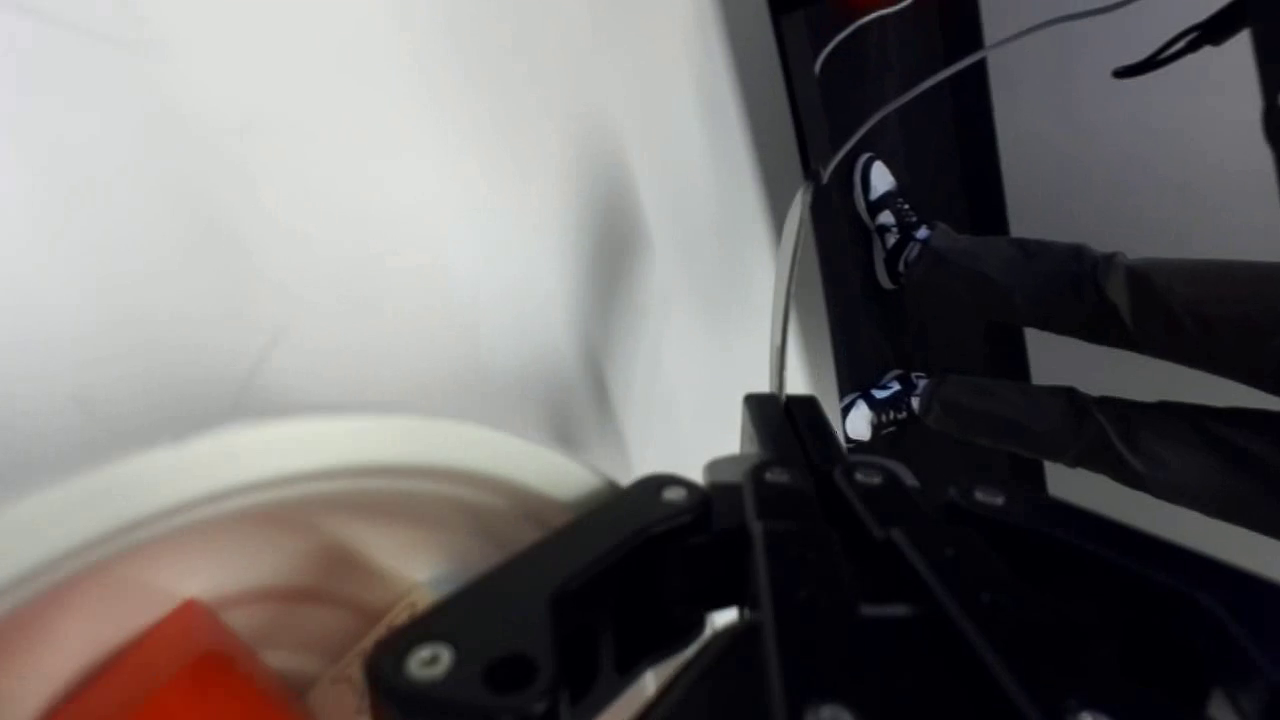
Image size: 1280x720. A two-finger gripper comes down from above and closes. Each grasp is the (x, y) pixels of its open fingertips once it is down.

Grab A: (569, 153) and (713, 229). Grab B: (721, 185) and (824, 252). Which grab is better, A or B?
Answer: B

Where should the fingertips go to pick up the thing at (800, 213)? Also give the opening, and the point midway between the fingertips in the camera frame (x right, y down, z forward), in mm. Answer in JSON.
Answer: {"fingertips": [[751, 293], [796, 168]], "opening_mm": 45, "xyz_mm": [41, -42, 231]}

